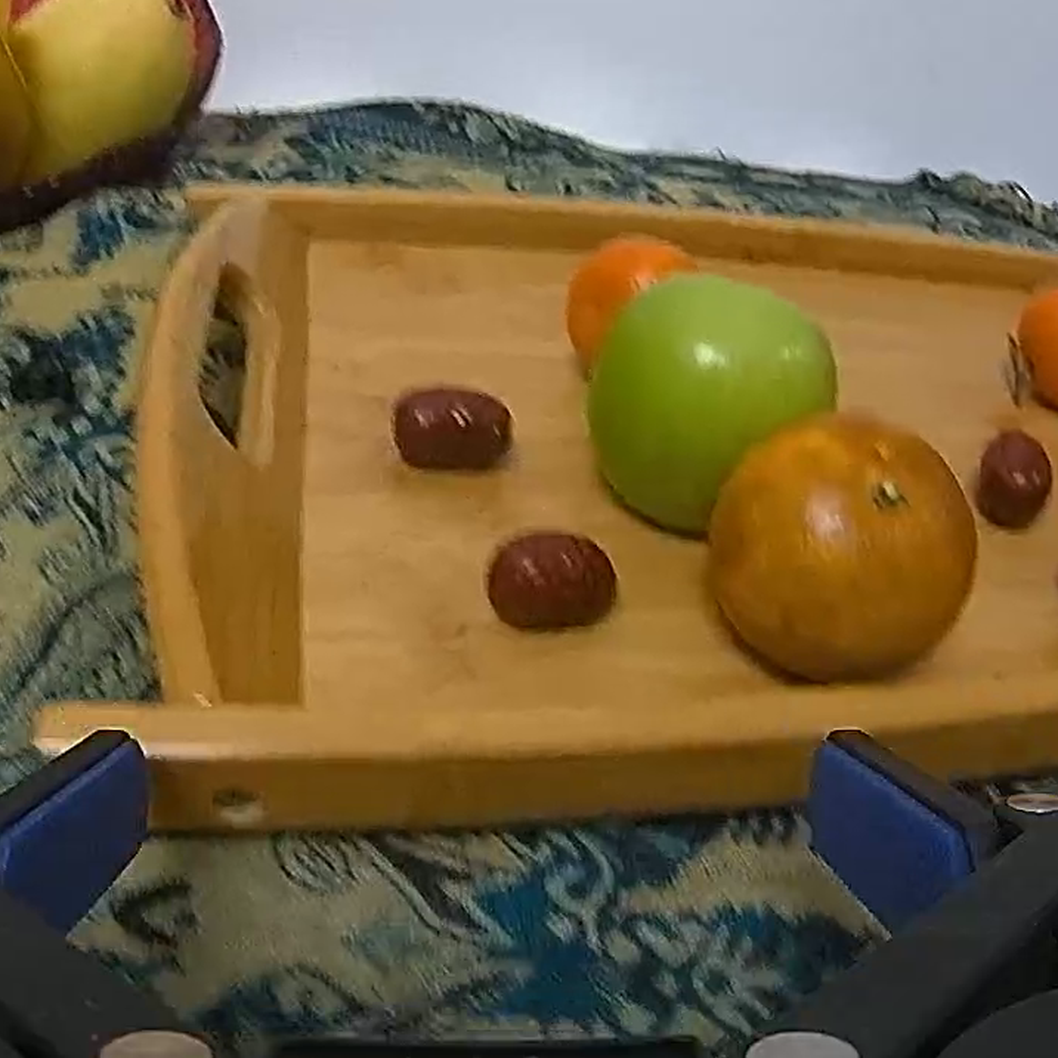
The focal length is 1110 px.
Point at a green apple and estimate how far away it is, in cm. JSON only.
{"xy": [708, 365], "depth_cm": 23.7}
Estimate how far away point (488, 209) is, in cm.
38.9
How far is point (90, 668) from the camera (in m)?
0.21
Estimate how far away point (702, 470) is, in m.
0.24
